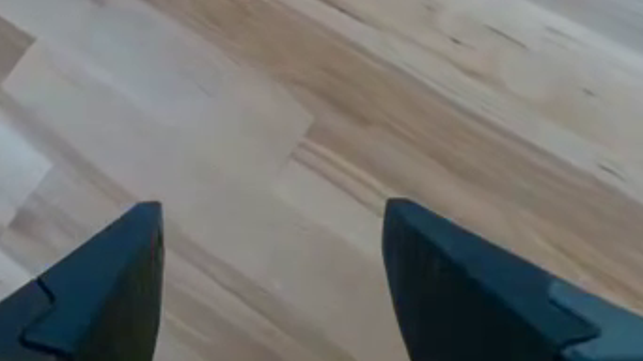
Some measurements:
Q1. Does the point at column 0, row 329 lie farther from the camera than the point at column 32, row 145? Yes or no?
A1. no

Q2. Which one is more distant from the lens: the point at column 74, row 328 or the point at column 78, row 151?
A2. point at column 78, row 151

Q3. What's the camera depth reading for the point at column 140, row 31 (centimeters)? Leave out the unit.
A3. 28.0

